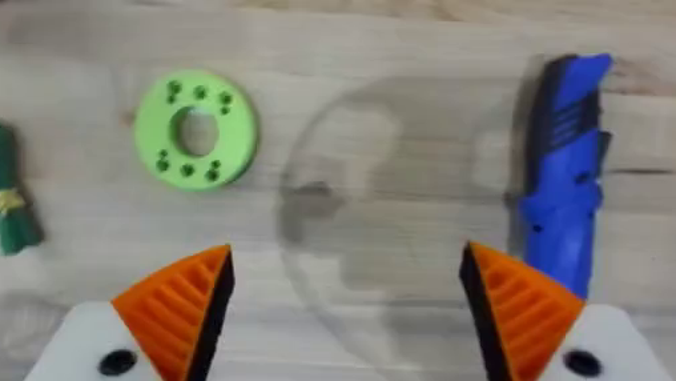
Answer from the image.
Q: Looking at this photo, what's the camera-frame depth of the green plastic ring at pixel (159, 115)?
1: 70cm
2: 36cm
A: 2
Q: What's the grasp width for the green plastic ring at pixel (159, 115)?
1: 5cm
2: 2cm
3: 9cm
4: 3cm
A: 3
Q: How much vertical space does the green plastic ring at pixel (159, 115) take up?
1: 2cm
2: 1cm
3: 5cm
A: 1
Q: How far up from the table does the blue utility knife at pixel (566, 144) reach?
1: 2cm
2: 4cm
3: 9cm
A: 2
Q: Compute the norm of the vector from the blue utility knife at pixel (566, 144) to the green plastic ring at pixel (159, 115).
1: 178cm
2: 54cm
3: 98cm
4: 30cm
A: 4
